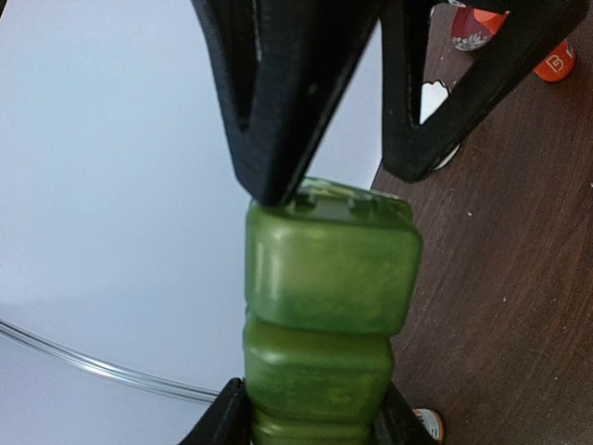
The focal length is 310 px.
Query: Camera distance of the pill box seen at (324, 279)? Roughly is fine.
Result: About 6 centimeters.
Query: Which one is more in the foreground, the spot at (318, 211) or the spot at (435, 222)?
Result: The spot at (318, 211).
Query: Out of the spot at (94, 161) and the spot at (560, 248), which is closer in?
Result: The spot at (560, 248).
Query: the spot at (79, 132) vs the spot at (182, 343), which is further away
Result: The spot at (182, 343).
